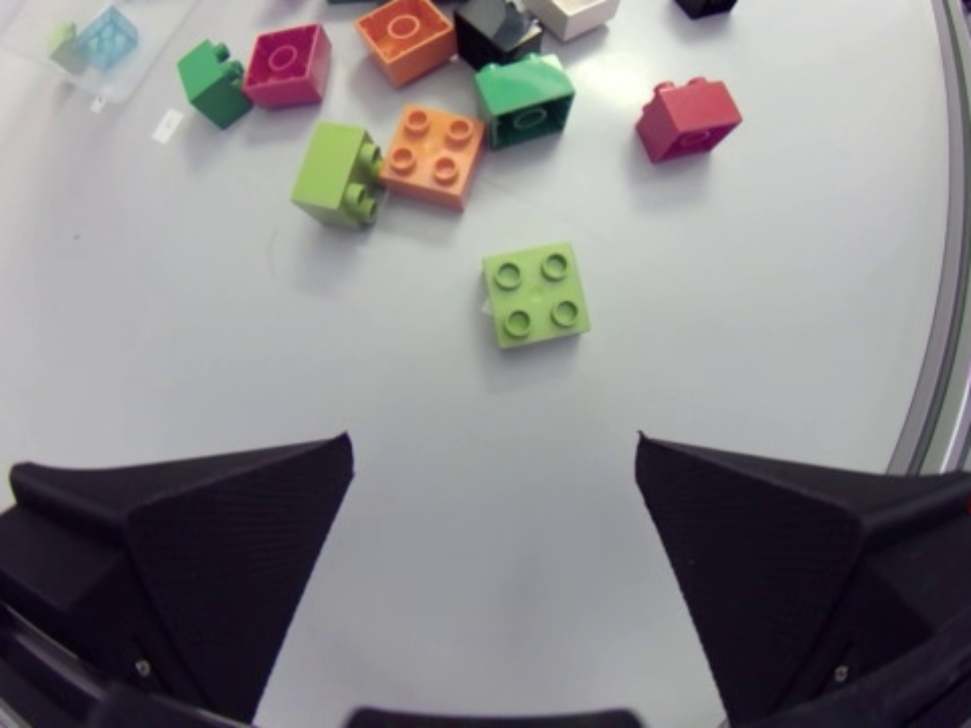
What width must the gripper clear to close on the lime brick?
=> Around 1.3 inches
